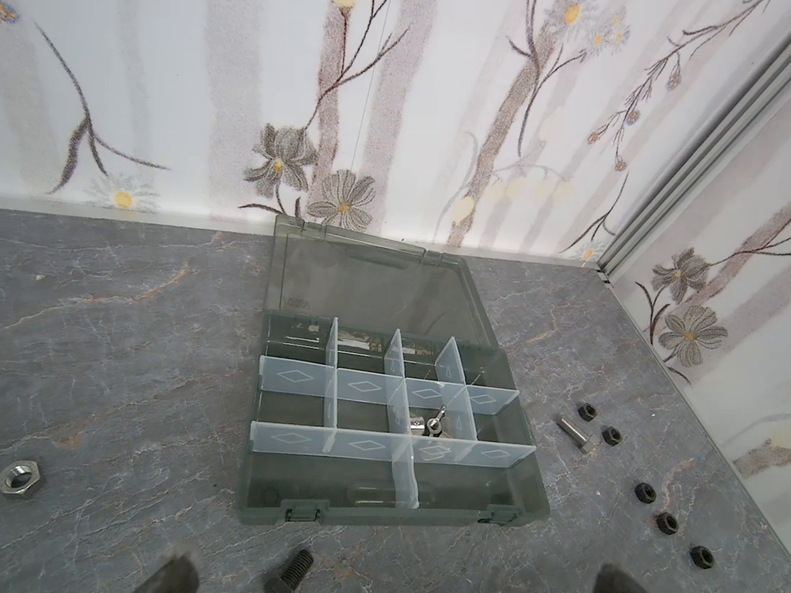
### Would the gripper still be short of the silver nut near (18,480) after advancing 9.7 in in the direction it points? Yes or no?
No

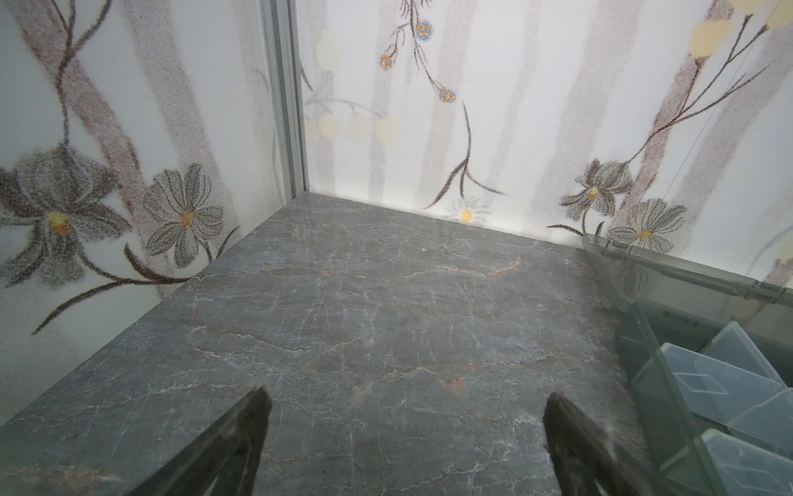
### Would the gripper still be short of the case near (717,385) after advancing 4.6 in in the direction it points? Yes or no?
No

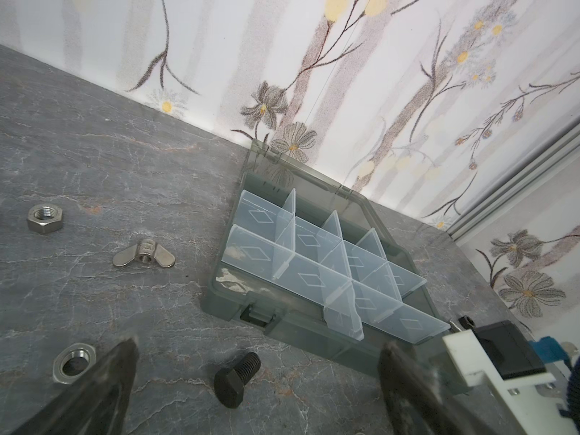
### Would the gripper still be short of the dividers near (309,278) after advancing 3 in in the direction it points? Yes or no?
Yes

